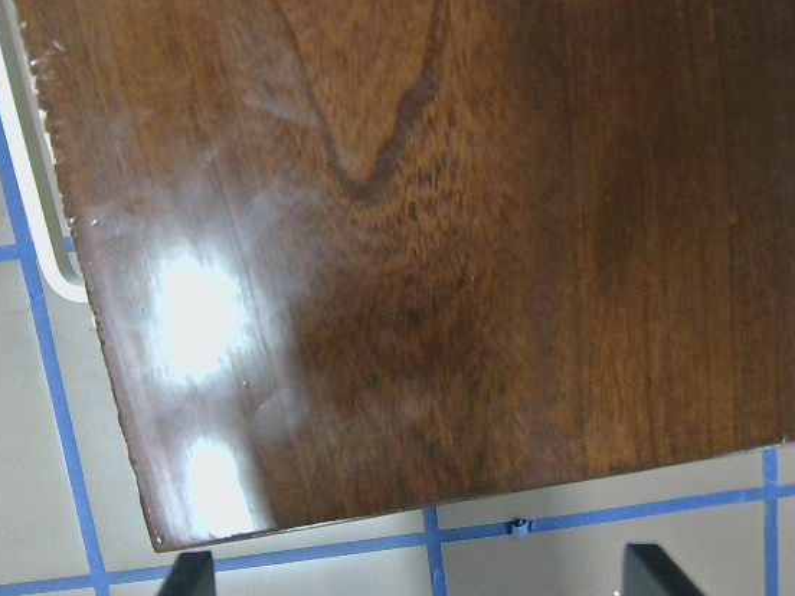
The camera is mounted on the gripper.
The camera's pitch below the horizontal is 81°.
